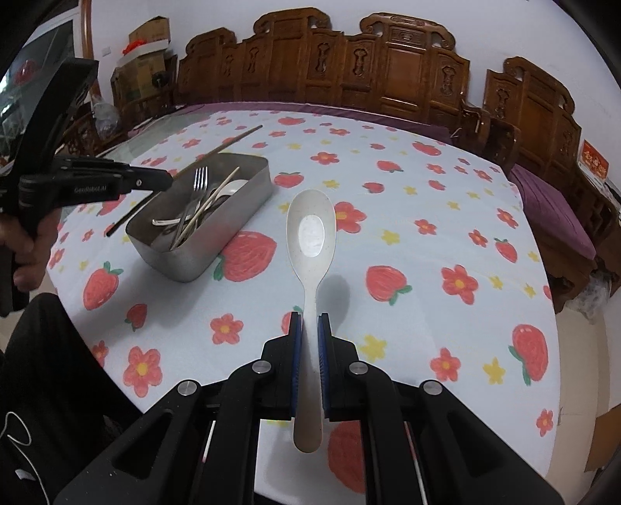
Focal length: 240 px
When the desk located at 427,272 and the white spoon located at 311,241 are compared by distance to the camera, the closer is the white spoon.
In this image, the depth of pixel 323,263 is roughly 14.7 centimeters.
Of pixel 424,400 and pixel 269,246, nearest the camera position is pixel 424,400.
The distance between the lens and pixel 449,113 is 90.1 centimeters.
The z-distance from the camera to pixel 403,323 is 22.0 centimeters.
Comparing pixel 415,263 with pixel 474,227, the nearer to the camera is pixel 415,263.
A straight line from pixel 403,323 to the desk located at 427,272 would be 7.8 centimeters long.
